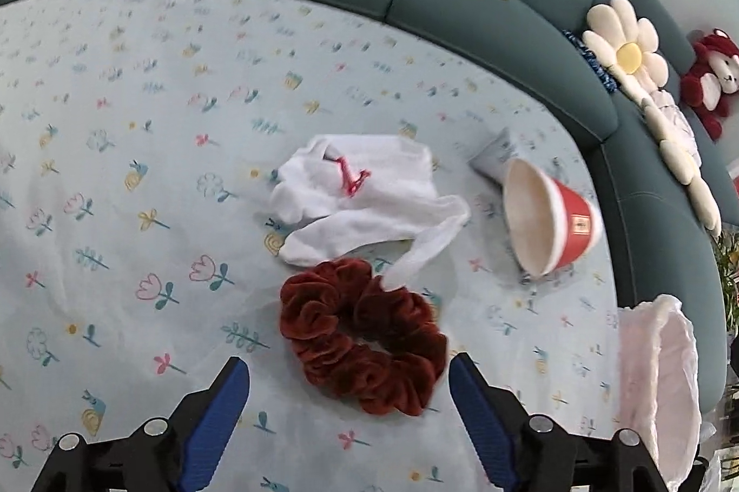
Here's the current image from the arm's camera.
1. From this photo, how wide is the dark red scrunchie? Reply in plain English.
I'd estimate 0.054 m.
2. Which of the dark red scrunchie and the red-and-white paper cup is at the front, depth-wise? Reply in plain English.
I'd say the dark red scrunchie.
